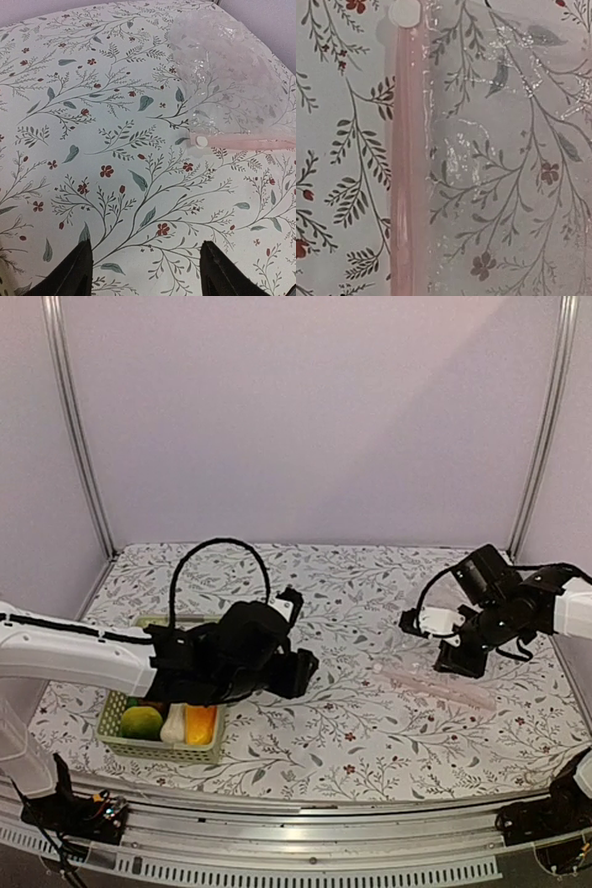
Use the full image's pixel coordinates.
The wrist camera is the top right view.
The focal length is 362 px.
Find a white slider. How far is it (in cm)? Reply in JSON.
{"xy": [407, 12], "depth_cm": 18.5}
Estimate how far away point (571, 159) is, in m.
0.233
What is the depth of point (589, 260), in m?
0.243
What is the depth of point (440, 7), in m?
0.204
